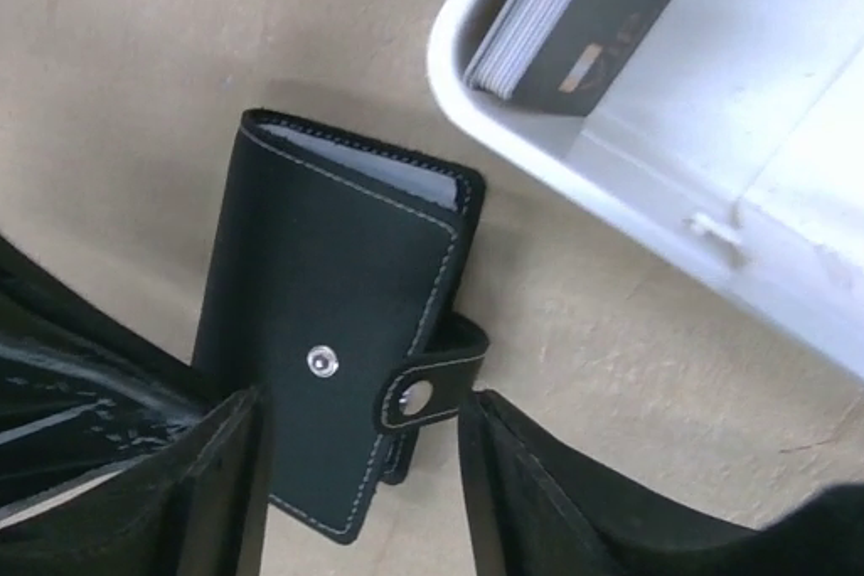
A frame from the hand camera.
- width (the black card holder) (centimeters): 8.2
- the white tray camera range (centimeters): 16.6
